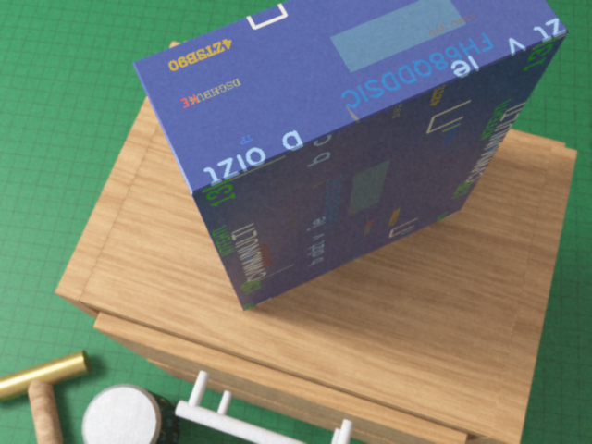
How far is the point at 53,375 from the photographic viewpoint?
2.288ft

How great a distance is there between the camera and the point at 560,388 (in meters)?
0.706

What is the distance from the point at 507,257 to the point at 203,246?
0.667 ft

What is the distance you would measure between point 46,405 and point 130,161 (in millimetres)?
368

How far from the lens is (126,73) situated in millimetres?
859

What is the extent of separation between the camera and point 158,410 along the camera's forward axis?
0.604m

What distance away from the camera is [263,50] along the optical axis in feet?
0.825

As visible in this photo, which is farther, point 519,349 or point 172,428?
point 172,428

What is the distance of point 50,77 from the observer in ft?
2.819

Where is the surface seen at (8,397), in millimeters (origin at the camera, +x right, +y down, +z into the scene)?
(-313, 191, 696)

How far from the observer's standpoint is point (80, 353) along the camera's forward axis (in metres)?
0.706

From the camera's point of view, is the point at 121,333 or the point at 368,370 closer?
the point at 368,370

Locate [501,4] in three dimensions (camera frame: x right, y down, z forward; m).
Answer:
(0.083, -0.087, 0.257)

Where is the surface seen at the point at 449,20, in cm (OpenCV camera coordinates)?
(6.1, -8.0, 25.5)

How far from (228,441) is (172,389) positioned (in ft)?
0.279

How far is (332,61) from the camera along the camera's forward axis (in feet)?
0.817

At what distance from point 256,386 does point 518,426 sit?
0.173 metres

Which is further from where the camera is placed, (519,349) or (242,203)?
(519,349)

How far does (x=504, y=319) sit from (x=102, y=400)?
38.6cm

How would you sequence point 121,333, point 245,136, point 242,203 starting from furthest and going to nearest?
1. point 121,333
2. point 242,203
3. point 245,136

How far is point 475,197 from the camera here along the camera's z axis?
0.440 meters

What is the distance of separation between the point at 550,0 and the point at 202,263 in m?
0.704

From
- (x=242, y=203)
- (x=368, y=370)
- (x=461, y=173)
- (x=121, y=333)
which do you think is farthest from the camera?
(x=121, y=333)
